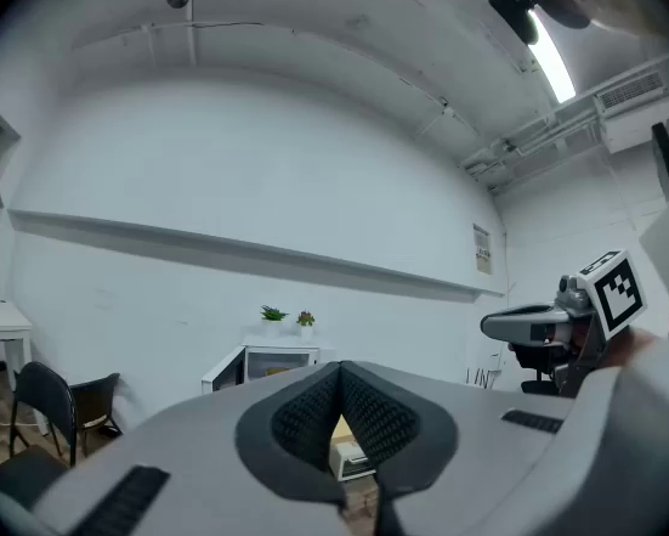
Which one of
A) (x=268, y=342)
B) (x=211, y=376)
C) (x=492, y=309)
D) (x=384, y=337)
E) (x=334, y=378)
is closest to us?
(x=334, y=378)

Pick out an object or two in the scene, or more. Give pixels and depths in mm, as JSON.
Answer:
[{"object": "microwave", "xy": [276, 361], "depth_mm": 827}]

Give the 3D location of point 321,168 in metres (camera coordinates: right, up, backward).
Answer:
(-0.092, 0.679, -1.165)

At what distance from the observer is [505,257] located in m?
2.137

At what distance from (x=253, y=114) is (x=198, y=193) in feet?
2.365

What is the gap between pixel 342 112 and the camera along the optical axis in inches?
52.84

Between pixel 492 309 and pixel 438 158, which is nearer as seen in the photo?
pixel 438 158

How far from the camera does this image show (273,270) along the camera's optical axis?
1121 mm

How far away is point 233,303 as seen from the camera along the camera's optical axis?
1.003m

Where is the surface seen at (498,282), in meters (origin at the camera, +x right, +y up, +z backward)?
(2.165, -0.175, -1.929)

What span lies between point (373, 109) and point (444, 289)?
196.0 cm

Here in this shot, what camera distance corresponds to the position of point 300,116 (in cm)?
117.5

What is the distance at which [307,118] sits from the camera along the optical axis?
119.5cm

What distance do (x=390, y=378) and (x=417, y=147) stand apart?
2213 mm

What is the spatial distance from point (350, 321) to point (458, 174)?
87.07 inches

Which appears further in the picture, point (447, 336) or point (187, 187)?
point (447, 336)

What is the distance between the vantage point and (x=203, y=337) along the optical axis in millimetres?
901

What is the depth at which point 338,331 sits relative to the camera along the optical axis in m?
1.215
